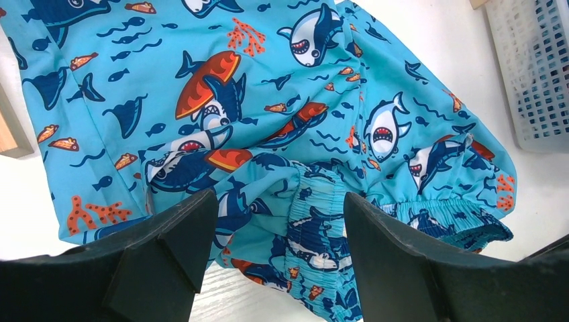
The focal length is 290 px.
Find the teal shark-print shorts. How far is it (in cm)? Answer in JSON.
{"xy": [264, 100], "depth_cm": 26.7}
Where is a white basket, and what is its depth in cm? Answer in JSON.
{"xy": [528, 21], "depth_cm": 39.8}
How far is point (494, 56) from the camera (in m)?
0.45
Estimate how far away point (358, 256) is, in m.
0.12
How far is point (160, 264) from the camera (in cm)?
8.7
